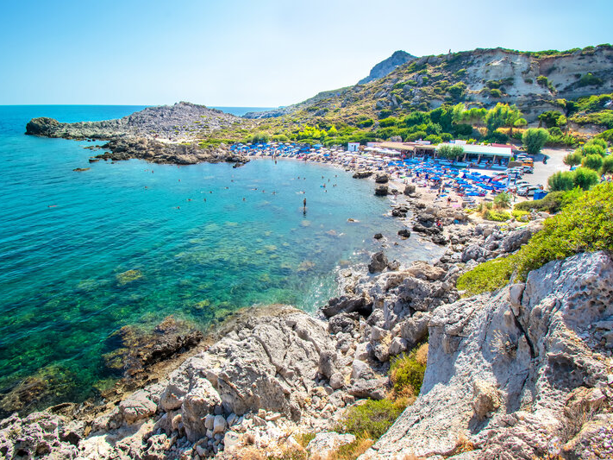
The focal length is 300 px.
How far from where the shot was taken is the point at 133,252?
31335mm

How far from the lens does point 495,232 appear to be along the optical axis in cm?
2873

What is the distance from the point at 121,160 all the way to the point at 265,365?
8396 cm

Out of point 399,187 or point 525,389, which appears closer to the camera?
point 525,389

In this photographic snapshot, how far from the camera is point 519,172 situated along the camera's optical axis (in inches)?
2198

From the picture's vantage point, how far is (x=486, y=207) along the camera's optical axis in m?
41.4

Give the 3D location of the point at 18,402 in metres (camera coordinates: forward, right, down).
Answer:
(15.01, -14.90, 8.93)

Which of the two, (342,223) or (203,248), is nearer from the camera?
(203,248)

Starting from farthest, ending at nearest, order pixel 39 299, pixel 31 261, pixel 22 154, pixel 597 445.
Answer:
pixel 22 154
pixel 31 261
pixel 39 299
pixel 597 445

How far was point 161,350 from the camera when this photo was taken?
59.8ft

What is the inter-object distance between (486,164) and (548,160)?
13.6m

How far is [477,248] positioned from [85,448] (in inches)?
1153

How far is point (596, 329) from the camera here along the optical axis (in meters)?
7.43

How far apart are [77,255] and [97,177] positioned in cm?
3874

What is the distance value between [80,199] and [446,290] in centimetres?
5398

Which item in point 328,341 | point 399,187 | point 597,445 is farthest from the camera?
point 399,187

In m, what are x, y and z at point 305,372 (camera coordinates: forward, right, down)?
(14.55, -0.05, 6.96)

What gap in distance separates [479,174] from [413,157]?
75.2 feet

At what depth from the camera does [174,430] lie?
11572mm

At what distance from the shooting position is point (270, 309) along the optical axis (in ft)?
75.9

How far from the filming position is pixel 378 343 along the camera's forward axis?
16683mm

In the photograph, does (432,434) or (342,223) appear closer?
(432,434)

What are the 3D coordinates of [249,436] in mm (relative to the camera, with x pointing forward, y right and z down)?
(10247, -1977, 7136)
